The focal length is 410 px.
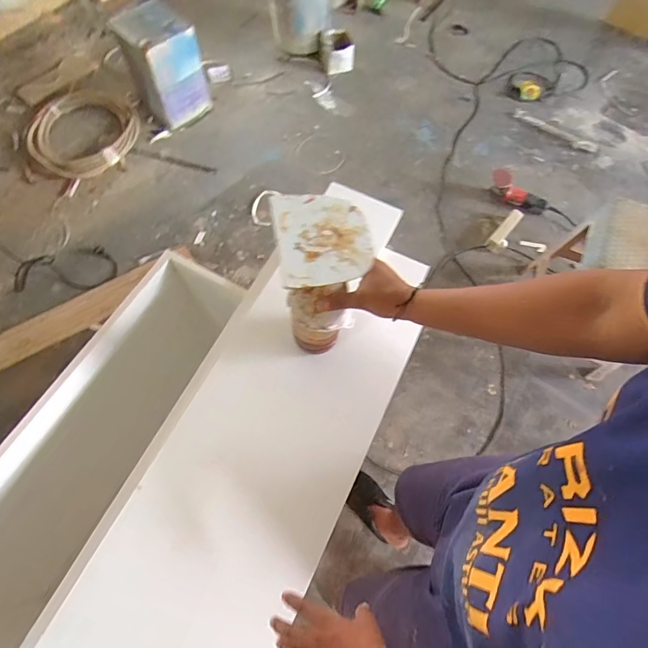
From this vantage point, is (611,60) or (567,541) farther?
(611,60)

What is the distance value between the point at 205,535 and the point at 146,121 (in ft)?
5.999

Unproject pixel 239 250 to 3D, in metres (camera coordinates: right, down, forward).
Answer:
(-0.316, -0.277, 1.542)

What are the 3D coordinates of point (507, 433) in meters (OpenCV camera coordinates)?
(0.602, 0.357, 1.342)

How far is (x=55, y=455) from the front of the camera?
0.890 metres

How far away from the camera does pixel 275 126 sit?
71.62 inches

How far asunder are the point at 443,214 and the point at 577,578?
154.7 cm

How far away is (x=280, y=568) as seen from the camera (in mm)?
725

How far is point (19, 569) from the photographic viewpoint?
83.1cm

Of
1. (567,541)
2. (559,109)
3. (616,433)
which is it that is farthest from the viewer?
(559,109)

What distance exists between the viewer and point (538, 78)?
2.001 metres

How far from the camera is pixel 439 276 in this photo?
1.652 meters

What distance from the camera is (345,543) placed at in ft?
3.919

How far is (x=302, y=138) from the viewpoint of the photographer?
1.859 meters

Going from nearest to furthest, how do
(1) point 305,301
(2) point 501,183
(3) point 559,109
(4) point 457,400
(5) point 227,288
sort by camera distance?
(1) point 305,301 < (5) point 227,288 < (4) point 457,400 < (2) point 501,183 < (3) point 559,109

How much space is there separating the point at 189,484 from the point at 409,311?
1.583 ft

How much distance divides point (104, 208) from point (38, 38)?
2.778 feet

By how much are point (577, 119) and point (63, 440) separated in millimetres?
2400

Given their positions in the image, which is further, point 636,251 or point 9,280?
point 9,280

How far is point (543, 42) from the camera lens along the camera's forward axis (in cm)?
212.2

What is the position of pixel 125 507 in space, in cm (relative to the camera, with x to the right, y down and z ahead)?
(-32.3, 30.0, 66.8)

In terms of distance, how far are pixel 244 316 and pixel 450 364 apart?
86.4cm
